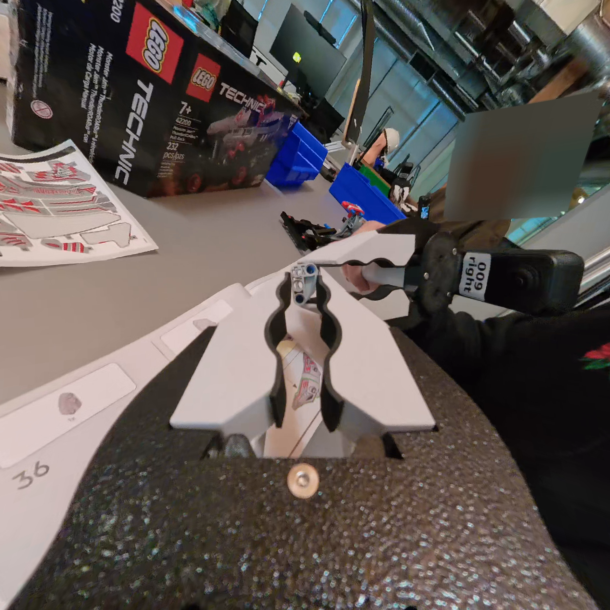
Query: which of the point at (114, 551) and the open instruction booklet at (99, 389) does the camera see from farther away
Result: The open instruction booklet at (99, 389).
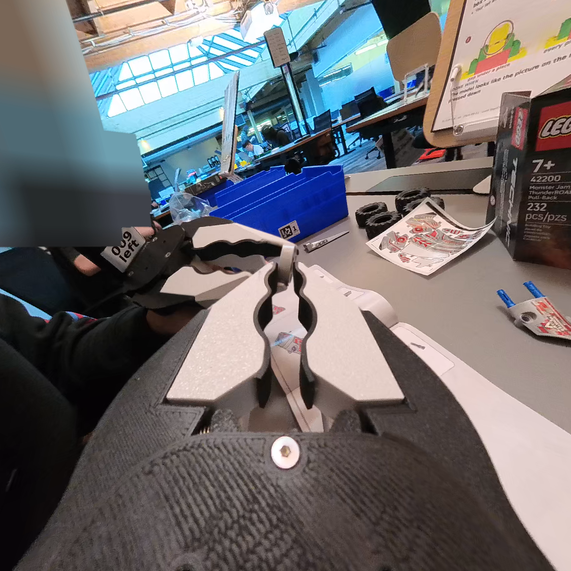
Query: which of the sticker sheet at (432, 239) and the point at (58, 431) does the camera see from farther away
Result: The sticker sheet at (432, 239).
